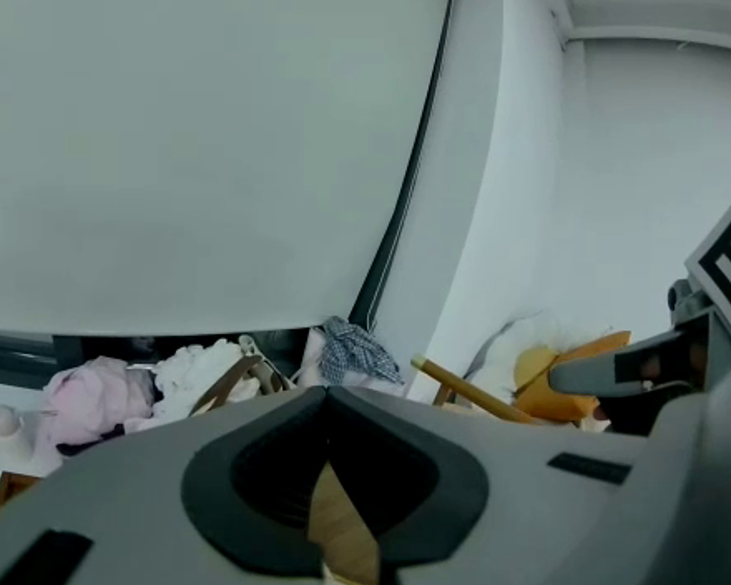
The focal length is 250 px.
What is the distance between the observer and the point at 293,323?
757 mm

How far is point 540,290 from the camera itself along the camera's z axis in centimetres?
137.0

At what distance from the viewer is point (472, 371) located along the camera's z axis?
114.4cm

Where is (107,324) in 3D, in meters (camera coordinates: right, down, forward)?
(-0.557, 0.088, 0.380)

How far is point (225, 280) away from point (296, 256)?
7.97 inches

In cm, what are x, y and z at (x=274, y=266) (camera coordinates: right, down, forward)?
(-23.7, -6.6, 62.8)

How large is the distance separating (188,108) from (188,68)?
8.4 cm

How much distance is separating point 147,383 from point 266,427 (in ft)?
2.333

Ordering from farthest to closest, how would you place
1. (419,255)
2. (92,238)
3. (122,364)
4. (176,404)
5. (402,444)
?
(419,255), (122,364), (176,404), (92,238), (402,444)

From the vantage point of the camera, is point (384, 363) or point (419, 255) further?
point (419, 255)

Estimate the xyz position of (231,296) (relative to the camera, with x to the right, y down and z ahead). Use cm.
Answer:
(-33.5, 1.5, 57.8)

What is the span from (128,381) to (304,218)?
2.050 feet

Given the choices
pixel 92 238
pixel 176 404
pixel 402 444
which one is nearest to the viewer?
pixel 402 444

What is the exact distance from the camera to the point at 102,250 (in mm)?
325

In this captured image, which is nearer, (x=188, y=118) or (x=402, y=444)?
(x=402, y=444)

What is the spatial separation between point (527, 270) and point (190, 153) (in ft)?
4.993

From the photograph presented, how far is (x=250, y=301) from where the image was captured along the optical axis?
620mm

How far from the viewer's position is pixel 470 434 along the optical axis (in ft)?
0.247

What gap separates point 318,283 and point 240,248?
276 mm

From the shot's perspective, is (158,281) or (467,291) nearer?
(158,281)

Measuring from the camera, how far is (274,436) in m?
0.073

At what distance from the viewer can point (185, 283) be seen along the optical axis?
479mm

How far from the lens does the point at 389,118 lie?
67.3cm
